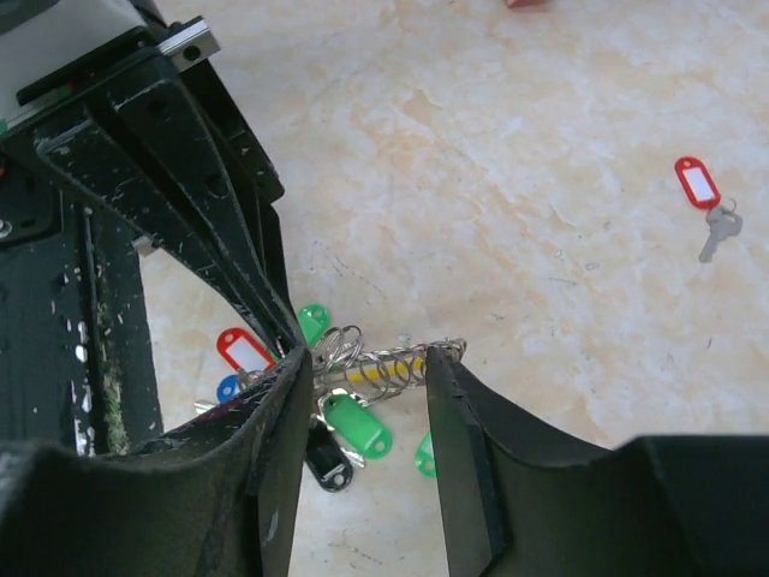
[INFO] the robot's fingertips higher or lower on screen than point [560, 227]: lower
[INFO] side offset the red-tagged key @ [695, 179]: right 24.6 centimetres
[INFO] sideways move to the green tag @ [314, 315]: left 4.4 centimetres
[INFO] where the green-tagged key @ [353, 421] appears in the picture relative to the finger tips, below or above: below
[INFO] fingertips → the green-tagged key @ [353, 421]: 15.4 centimetres
